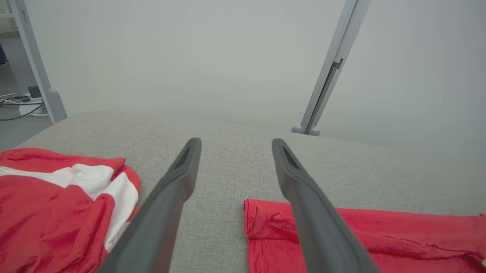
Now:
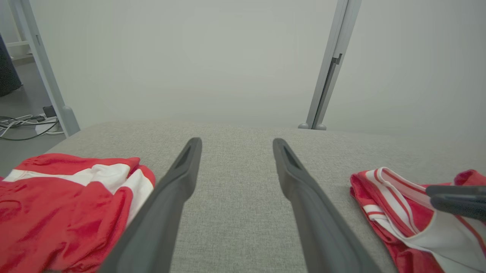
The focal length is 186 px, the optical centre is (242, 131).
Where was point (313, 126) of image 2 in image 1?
[307, 130]
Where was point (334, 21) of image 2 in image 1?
[339, 24]
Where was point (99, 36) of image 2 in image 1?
[91, 17]
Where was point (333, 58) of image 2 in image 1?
[334, 62]
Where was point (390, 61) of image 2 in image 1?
[389, 71]
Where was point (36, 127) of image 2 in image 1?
[20, 108]
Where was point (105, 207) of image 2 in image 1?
[84, 215]
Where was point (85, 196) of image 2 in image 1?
[62, 202]
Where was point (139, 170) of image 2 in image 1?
[123, 174]
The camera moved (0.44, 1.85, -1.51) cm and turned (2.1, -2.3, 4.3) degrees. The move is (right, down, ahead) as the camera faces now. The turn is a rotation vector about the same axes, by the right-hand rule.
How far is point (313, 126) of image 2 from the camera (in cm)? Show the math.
Match in image 1: (307, 130)
Lens distortion: small
Corrected for the turn = (307, 130) rotated by (-2.1, 2.3, -4.3) degrees = (315, 132)
Parallax in y = 132 - 126 = 6 px, too small to triangulate
Depth by eye: about 74.5 cm
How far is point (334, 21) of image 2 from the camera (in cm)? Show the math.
Match in image 1: (339, 24)
Lens distortion: small
Corrected for the turn = (339, 24) rotated by (-2.1, 2.3, -4.3) degrees = (338, 24)
Parallax in x = 338 - 334 = 4 px, too small to triangulate
Depth by eye: about 55.1 cm
